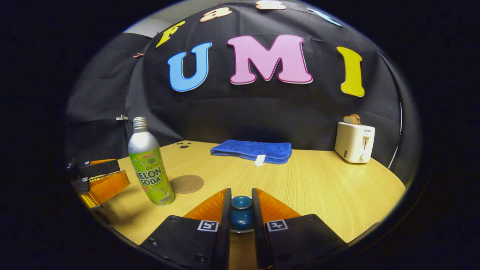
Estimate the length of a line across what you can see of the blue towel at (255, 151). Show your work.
True size ≈ 37.3 cm
Edge pixels: (210, 149), (291, 153)
Size in pixels = √((291 − 210)² + (153 − 149)²) = 81 px
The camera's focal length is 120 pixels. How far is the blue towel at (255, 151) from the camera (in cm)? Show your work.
Distance from the camera = focal length × true size / size in pixels = 120 × 37.3 / 81 = 55.3 cm
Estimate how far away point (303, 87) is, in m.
0.447
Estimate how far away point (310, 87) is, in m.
0.433
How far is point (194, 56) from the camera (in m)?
0.516
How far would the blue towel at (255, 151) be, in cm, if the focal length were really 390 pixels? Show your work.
Distance from the camera = focal length × true size / size in pixels = 390 × 37.3 / 81 = 179.6 cm
